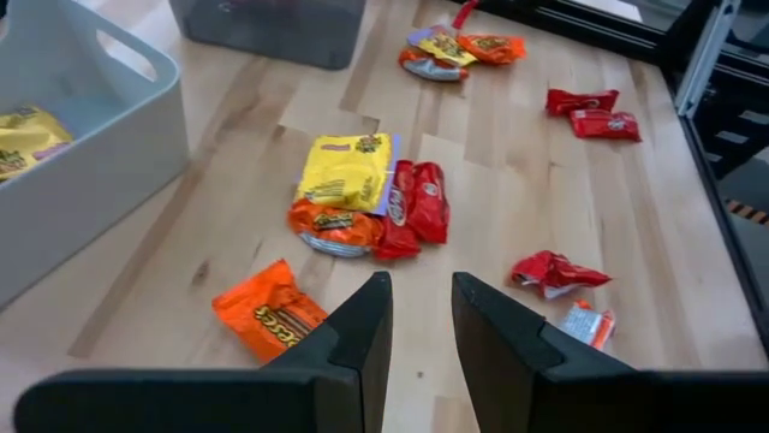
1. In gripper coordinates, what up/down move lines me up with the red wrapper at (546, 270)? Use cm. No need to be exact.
The gripper's vertical error to the red wrapper at (546, 270), expressed in its own frame, is 8 cm down.
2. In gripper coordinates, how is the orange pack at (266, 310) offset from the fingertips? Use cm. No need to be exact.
Go 8 cm to the left, 8 cm down and 11 cm forward.
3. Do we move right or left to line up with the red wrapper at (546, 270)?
My answer: right.
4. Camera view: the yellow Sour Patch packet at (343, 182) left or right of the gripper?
Going by the photo, left.
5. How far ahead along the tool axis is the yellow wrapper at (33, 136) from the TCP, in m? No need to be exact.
Looks like 0.17 m.
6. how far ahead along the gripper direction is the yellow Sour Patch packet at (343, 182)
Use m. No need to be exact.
The yellow Sour Patch packet at (343, 182): 0.19 m.
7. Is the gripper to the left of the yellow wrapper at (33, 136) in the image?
No.
